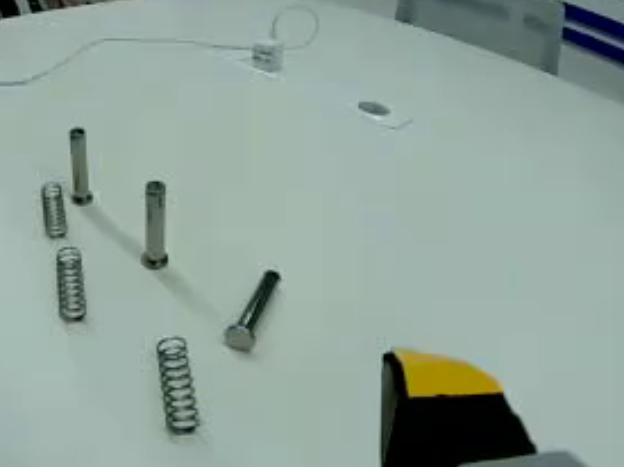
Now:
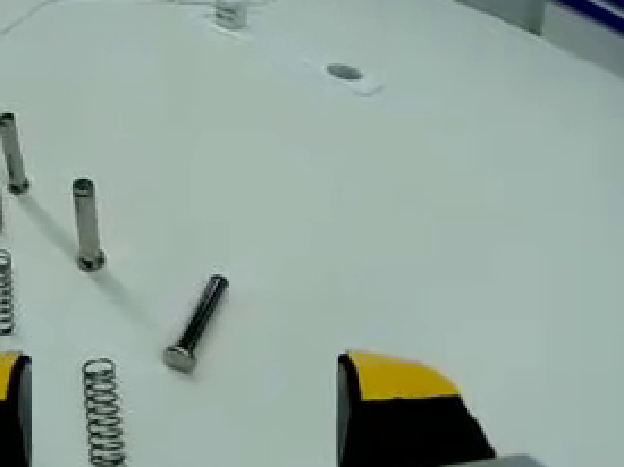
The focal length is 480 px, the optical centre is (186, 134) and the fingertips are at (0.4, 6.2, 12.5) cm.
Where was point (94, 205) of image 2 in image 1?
[163, 207]
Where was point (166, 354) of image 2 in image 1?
[229, 335]
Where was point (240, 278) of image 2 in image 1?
[289, 275]
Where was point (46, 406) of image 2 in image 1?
[120, 381]
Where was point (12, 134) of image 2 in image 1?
[81, 148]
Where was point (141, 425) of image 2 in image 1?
[210, 397]
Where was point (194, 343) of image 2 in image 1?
[253, 326]
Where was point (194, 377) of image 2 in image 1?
[253, 356]
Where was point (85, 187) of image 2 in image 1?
[157, 188]
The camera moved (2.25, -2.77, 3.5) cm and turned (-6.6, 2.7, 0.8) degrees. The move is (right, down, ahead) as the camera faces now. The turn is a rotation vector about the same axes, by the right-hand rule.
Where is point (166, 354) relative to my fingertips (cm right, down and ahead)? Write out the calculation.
Same point in image 1: (229, 335)
Lens distortion: large, but it has little effect on this depth
With the camera's turn undone = (229, 335) rotated by (6.6, -2.7, -0.8) degrees = (207, 272)
Parallax in y = 272 - 354 = -82 px
Pixels from centre = 272 - 134 = 138 px
Depth = (focal length · move down - pixels from centre · move ahead) / parallax = (480 · (-2.77) - 138 · 3.5) / (-82) = (-1329.6 - 483) / (-82) = -1812.6 / (-82) = 22.1 cm
Right of the camera ≈ -1.0 cm
Down from the camera ≈ 11.0 cm
From the fingertips = (right, down, depth) - fingertips = (-1.0, 11.0, 22.1) - (0.4, 6.2, 12.5) = (-1.4, 4.8, 9.6) cm
Would closing now pinch that exact spot? no
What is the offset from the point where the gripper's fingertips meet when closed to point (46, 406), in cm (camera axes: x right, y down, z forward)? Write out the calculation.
Same point in image 1: (120, 381)
Lens distortion: too large to triangulate
Depth ≈ 19.1 cm
Right of the camera ≈ -6.5 cm
Down from the camera ≈ 12.7 cm
From the fingertips = (right, down, depth) - fingertips = (-6.5, 12.7, 19.1) - (0.4, 6.2, 12.5) = (-6.9, 6.5, 6.6) cm
Would closing now pinch that exact spot? no
